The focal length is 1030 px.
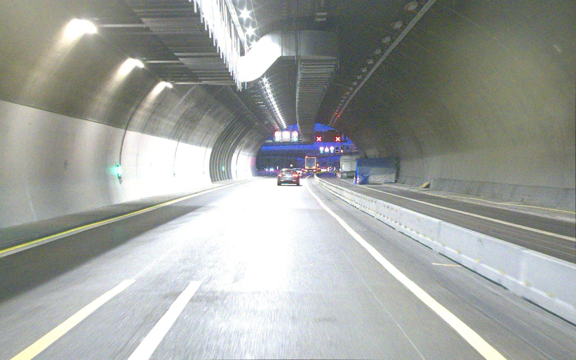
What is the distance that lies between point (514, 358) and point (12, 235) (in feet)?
52.4

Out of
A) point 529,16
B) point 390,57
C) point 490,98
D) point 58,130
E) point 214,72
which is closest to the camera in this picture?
point 58,130

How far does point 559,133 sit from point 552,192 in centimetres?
237

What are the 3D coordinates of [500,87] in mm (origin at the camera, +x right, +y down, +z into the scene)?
(9110, -3733, 43607)

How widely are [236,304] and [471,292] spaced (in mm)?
3060

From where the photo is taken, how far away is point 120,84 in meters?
34.4

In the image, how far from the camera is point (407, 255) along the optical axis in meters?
18.1

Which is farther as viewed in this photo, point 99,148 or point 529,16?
point 99,148

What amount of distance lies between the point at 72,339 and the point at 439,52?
39322 mm

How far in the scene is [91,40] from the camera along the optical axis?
27.2 meters

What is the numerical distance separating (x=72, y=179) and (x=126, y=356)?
932 inches

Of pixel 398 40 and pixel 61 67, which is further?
pixel 398 40

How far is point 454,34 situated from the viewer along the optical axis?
40751 millimetres

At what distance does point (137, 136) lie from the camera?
142 ft

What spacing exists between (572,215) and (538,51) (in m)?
6.09

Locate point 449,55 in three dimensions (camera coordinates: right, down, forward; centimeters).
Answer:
(729, -537, 4587)

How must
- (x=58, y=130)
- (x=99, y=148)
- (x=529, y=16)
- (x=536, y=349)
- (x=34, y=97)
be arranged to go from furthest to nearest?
(x=99, y=148), (x=529, y=16), (x=58, y=130), (x=34, y=97), (x=536, y=349)

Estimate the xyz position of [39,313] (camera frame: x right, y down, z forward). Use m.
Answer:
(-2.59, 1.43, 10.80)

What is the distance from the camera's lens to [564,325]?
397 inches

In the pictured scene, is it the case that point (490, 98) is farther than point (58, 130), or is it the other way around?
point (490, 98)

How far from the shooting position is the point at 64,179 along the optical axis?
3045 cm

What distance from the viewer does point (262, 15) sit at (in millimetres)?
41325

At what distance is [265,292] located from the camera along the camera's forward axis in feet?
41.9
